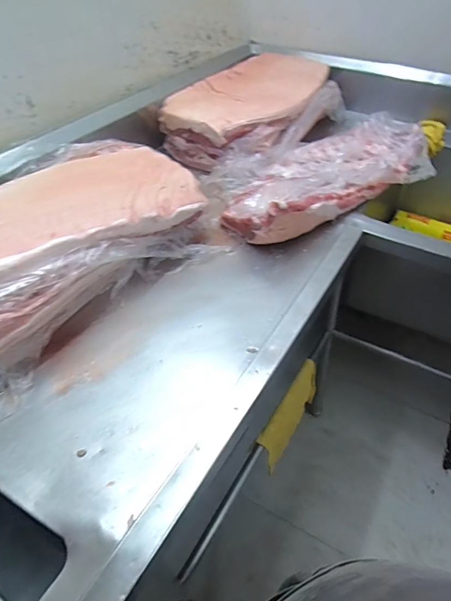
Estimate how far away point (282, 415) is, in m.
1.093
